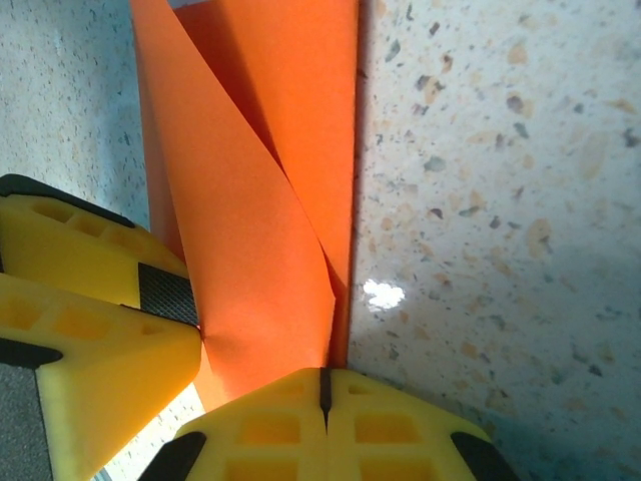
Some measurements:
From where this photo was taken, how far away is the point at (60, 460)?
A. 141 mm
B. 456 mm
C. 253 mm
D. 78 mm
D.
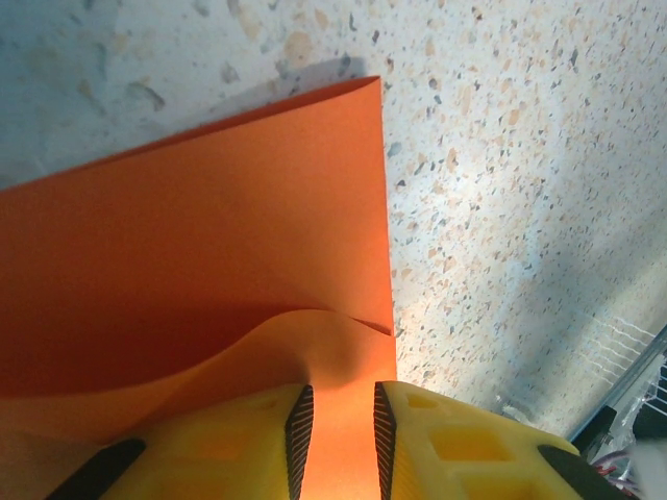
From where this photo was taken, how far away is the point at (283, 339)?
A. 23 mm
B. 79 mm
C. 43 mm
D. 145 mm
B.
